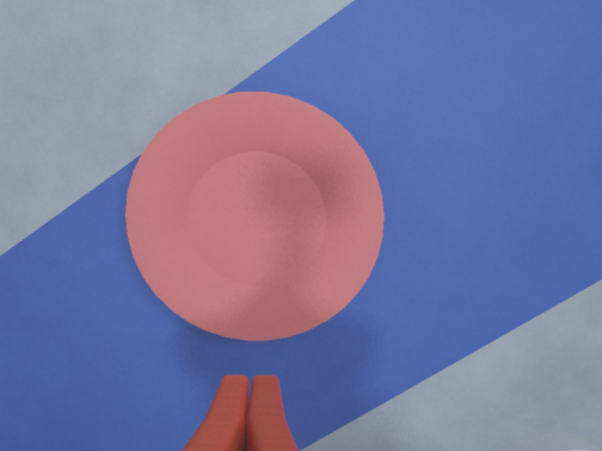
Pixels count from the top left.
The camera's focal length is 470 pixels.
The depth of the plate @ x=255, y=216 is 28.3 centimeters.
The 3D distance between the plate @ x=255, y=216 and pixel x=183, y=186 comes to 4.6 centimeters.
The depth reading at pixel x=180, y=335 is 30.7 centimeters.
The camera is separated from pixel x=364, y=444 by 33.8 centimeters.
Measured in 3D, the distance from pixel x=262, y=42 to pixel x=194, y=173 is 8.2 centimeters.
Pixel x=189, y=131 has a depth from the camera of 26.0 centimeters.
